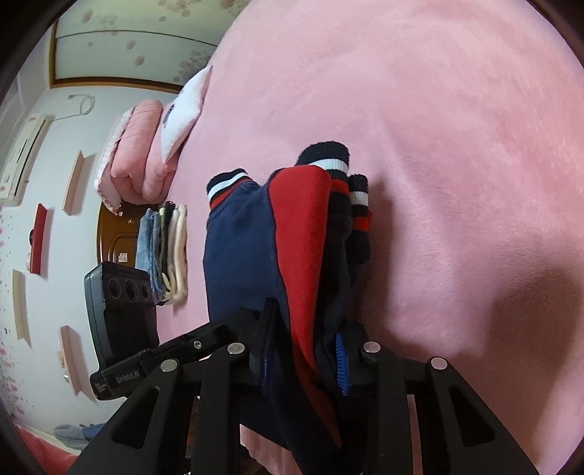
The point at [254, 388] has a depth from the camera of 6.4 cm.
